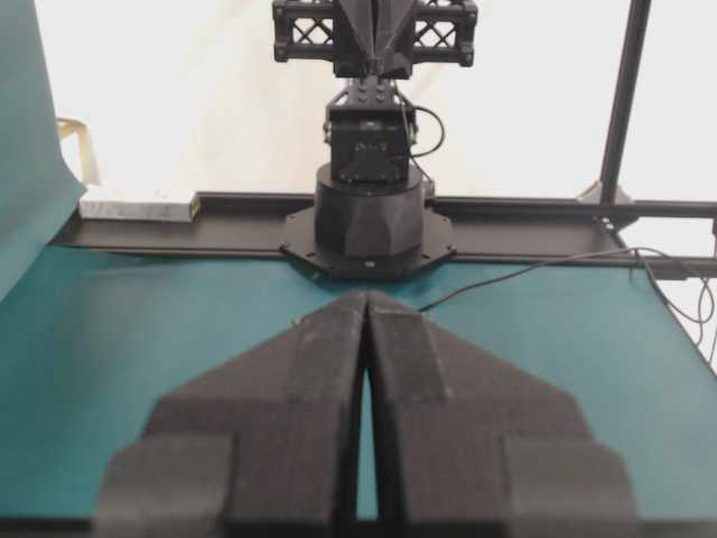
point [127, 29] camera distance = 108.6cm.
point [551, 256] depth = 77.0cm.
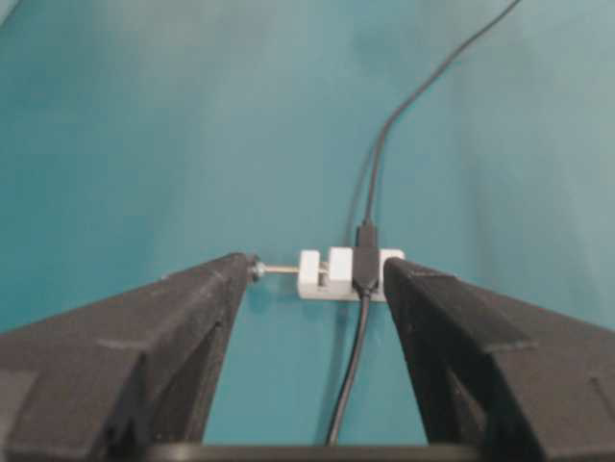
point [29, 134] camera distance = 47.0cm.
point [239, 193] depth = 41.7cm.
